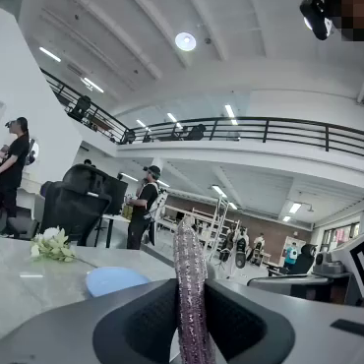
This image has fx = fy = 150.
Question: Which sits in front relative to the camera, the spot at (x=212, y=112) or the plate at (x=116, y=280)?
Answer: The closer one is the plate at (x=116, y=280).

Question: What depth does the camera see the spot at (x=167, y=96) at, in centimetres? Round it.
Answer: I'd say 474 centimetres.

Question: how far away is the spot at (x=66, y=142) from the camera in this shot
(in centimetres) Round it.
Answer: About 302 centimetres from the camera.

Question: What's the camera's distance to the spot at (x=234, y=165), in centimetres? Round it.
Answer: Close to 301 centimetres.

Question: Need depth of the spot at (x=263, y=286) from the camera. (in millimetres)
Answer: I'd say 148 millimetres.

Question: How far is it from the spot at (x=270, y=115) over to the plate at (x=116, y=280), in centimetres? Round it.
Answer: It comes to 380 centimetres.

